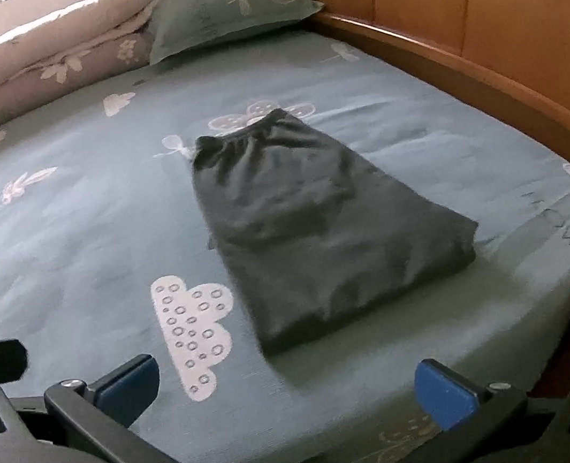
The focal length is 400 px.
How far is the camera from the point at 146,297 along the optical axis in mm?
344

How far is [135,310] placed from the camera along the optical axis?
33.3 cm

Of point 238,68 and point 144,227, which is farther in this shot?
point 238,68

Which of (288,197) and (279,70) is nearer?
(288,197)

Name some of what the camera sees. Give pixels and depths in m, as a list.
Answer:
- pillow (228, 8): 0.849 m
- rolled quilt (8, 61): 0.795 m
- wooden headboard (544, 8): 0.376 m

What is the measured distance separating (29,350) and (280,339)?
0.241 metres

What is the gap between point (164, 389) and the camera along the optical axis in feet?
0.901

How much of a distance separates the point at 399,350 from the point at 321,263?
93mm

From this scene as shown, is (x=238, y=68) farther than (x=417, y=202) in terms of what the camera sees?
Yes

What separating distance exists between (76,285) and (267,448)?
10.06 inches

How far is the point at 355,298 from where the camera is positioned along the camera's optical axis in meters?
0.293

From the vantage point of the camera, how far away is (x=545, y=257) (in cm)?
31.3

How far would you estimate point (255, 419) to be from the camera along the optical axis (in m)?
0.251

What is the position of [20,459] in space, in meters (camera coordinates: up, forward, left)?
(-0.038, 0.049, 0.046)

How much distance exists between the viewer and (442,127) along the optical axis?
502mm

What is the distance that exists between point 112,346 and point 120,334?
0.52 inches

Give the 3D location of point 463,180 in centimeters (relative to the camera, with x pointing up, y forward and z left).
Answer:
(5.9, 40.5, -19.4)

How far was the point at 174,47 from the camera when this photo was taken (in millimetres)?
847
